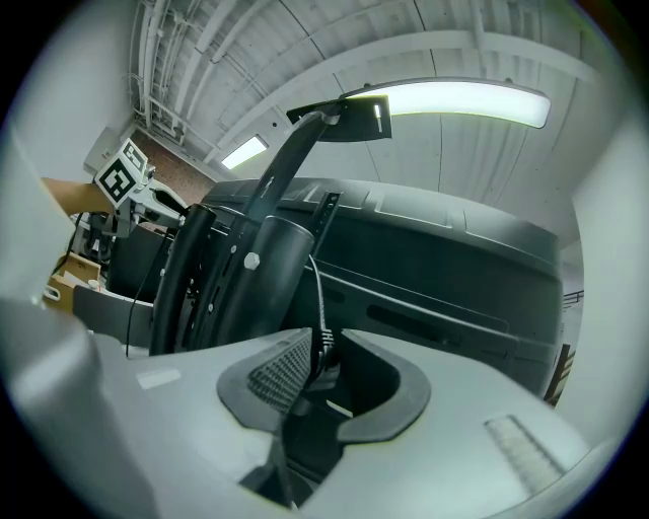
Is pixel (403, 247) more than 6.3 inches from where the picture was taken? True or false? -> True
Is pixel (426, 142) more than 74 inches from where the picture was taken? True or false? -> False
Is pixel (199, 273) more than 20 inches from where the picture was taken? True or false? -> False
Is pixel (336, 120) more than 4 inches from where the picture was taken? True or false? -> True
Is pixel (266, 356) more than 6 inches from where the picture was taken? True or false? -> False
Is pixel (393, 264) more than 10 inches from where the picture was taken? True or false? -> False
